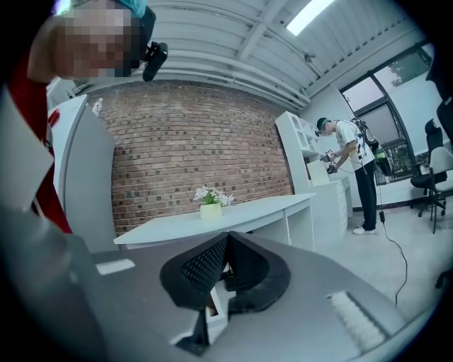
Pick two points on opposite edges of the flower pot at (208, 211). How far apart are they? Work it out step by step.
Real span ≈ 10.9 cm
Opposite edges: (200, 211), (221, 211)
Apparent span = 221 - 200 = 21 px
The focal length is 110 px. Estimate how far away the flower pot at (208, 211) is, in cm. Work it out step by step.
Depth = focal length · real span / apparent span = 110 · 10.9 / 21 = 57.1 cm
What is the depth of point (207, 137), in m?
1.10
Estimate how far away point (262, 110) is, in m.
1.56
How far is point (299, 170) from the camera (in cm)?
127.7
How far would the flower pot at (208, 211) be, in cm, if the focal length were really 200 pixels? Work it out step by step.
Depth = focal length · real span / apparent span = 200 · 10.9 / 21 = 103.8 cm
